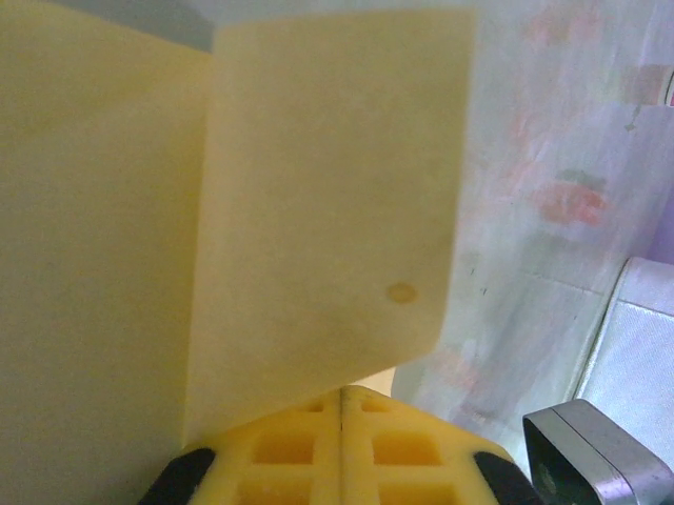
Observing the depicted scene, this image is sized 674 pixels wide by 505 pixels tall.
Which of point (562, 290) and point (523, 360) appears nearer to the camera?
point (523, 360)

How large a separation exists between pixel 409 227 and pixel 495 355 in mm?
106

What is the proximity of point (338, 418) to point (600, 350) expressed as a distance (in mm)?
398

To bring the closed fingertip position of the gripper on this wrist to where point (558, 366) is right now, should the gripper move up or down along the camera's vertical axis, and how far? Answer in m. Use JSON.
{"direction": "down", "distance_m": 0.051}

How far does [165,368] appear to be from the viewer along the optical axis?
6.1 cm

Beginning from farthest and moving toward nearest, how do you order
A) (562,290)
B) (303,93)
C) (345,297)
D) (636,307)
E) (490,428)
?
(636,307) > (562,290) > (490,428) > (345,297) > (303,93)

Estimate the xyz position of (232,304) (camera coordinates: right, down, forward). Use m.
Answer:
(-0.017, 0.008, 0.066)

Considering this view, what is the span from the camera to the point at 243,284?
0.067m

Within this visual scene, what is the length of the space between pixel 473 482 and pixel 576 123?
0.522 ft

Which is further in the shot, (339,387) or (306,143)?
(339,387)

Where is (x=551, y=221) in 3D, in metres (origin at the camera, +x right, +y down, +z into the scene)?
(0.093, -0.013, 0.179)

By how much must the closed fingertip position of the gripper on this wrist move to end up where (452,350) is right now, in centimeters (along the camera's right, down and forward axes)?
(3.8, 0.3, 4.4)

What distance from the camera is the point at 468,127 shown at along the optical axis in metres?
0.104

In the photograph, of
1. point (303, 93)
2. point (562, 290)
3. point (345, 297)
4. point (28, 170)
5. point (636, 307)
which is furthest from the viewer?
point (636, 307)

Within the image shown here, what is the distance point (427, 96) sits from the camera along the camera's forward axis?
3.46 inches

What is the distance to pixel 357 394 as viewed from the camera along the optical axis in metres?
0.084

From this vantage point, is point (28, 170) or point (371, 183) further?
point (371, 183)

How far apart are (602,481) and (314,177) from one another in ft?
0.396

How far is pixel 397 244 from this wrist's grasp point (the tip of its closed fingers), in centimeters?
3.4

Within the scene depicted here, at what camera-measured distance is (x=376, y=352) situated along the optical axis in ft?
0.334

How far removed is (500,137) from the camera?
0.390 feet

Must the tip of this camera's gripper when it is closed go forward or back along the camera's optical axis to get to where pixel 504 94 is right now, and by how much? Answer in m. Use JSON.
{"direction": "forward", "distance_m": 0.018}

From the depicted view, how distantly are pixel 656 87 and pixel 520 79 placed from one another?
217mm

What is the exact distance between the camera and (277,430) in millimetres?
71

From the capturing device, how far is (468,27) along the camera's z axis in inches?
3.60

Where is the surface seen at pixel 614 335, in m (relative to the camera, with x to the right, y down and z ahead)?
(0.255, 0.076, 0.377)
